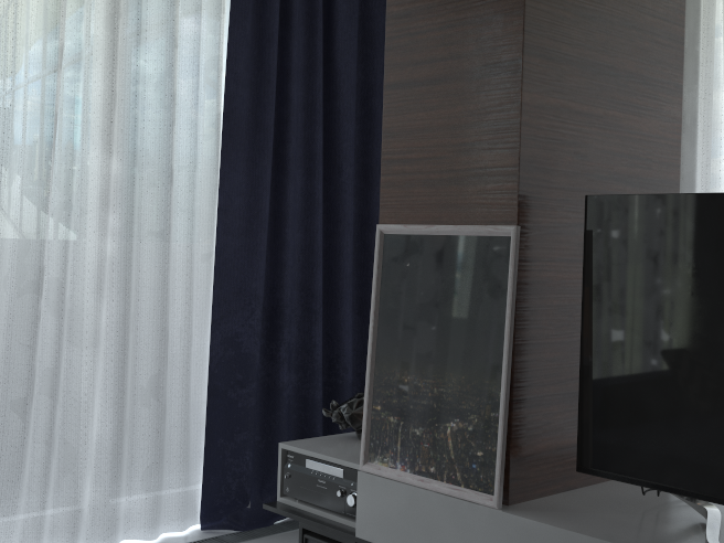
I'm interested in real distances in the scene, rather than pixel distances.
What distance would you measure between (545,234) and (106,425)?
1872 mm

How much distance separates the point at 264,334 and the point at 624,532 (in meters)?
2.10

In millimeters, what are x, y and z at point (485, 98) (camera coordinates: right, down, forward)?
(320, -449, 2525)

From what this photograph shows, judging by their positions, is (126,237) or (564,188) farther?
(126,237)

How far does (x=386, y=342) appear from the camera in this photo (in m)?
2.75

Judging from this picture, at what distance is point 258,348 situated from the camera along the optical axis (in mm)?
3964

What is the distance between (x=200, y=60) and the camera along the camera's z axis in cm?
380

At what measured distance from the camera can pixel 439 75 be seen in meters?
2.64

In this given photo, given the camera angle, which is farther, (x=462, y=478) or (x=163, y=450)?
(x=163, y=450)

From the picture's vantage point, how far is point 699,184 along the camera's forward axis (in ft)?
12.0

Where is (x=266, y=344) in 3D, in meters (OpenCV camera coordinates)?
(-0.40, 0.31, 4.08)

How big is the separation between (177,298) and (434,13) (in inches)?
65.1

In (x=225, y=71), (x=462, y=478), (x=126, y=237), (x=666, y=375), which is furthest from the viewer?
(x=225, y=71)

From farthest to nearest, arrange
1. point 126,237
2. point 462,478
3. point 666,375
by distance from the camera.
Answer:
point 126,237 → point 462,478 → point 666,375

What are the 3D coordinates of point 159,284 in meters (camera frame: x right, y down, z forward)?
(-0.76, 0.05, 3.65)

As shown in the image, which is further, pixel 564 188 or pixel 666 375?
pixel 564 188

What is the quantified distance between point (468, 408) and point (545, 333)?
0.28m

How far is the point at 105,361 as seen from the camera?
11.7ft

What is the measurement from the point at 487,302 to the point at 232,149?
1696 millimetres

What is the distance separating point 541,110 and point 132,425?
2.03 meters

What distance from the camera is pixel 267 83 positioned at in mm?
3931

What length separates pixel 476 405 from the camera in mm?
2503

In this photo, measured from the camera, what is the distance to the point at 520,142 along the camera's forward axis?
2.44 meters
